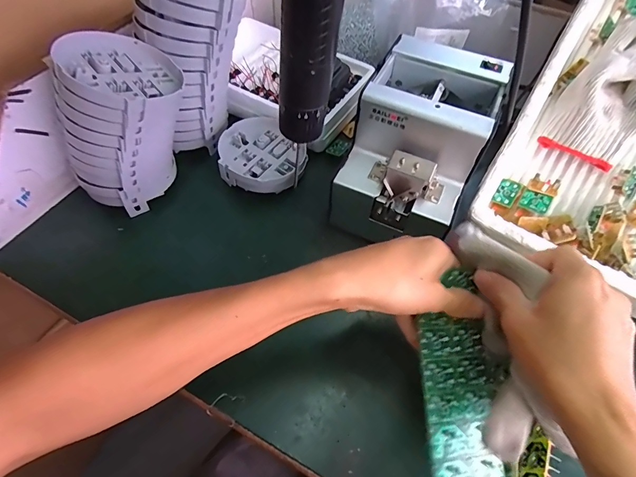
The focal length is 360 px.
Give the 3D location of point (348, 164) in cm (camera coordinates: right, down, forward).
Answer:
(3.2, -7.6, 37.9)

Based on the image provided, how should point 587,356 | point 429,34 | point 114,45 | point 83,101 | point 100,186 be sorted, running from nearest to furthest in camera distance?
point 587,356
point 83,101
point 114,45
point 100,186
point 429,34

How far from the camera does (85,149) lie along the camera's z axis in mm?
345

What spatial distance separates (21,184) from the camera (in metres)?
0.376

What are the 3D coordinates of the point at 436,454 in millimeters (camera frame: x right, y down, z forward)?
(87, 158, 268)

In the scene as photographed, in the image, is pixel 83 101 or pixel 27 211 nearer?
pixel 83 101

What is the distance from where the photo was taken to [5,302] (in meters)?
0.465

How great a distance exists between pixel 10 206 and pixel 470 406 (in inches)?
18.65

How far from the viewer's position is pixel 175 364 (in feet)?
0.763

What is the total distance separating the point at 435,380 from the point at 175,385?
0.628ft

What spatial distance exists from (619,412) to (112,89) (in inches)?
16.58

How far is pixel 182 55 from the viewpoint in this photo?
376 millimetres

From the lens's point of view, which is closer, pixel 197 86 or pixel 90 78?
pixel 90 78

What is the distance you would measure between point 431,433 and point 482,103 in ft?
1.057

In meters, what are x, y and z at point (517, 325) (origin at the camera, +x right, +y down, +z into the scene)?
(0.127, 0.056, 0.232)

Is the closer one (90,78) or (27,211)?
(90,78)

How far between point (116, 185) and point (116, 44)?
0.134 m

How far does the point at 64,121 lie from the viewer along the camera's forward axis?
0.329 meters

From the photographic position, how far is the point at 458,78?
0.380 meters

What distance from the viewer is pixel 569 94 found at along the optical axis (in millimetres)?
402

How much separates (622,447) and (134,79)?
16.94 inches

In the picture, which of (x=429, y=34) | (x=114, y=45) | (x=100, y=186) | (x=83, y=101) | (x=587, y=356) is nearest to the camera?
(x=587, y=356)

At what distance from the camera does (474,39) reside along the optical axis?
18.91 inches
